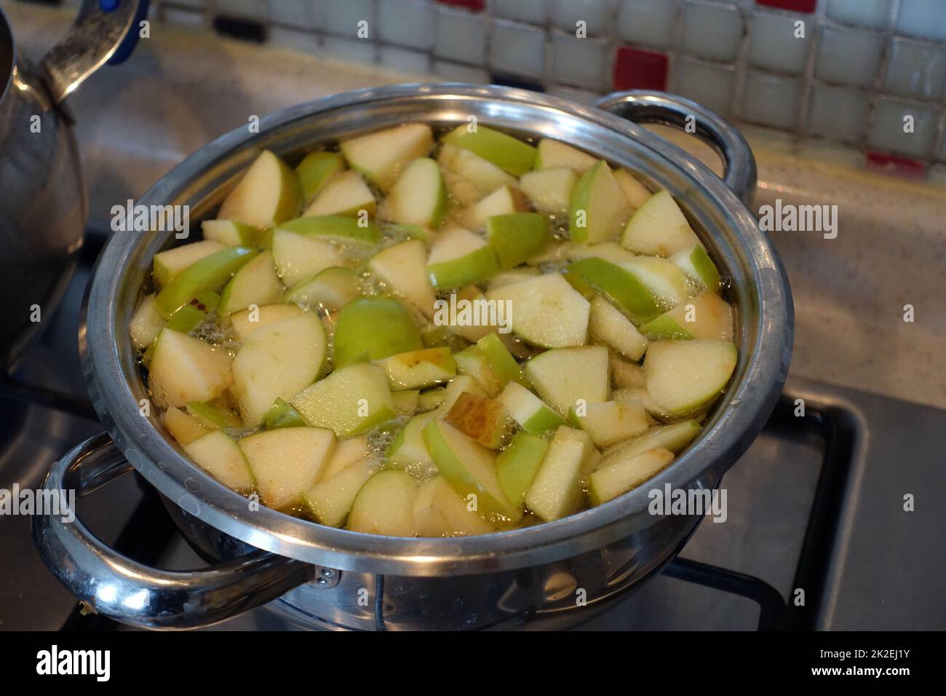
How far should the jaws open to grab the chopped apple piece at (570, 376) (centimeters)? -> 3.1
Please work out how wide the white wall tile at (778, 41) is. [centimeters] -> 2.8
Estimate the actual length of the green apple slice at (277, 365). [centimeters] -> 4.5
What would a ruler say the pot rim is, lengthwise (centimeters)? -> 24.5
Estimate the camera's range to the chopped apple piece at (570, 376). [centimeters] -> 57.3
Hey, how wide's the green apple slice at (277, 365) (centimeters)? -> 2.9
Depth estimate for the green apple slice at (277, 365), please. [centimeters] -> 57.4
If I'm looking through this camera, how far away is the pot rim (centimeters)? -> 48.3
